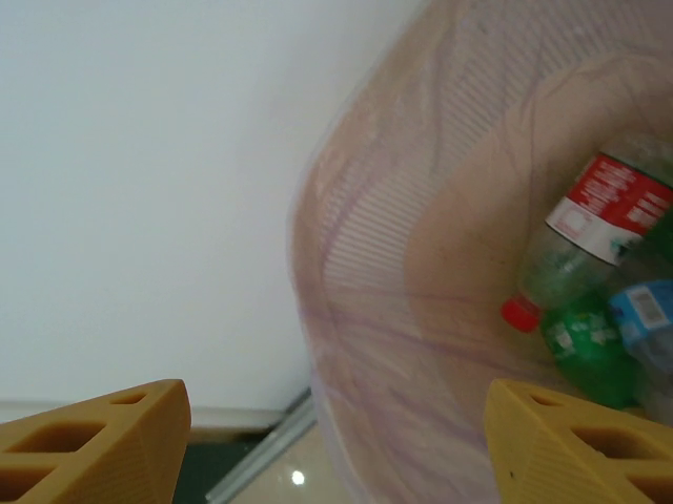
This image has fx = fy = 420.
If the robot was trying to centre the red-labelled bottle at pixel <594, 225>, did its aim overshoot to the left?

Yes.

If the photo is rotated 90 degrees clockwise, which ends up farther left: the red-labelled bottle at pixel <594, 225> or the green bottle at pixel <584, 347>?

The green bottle.

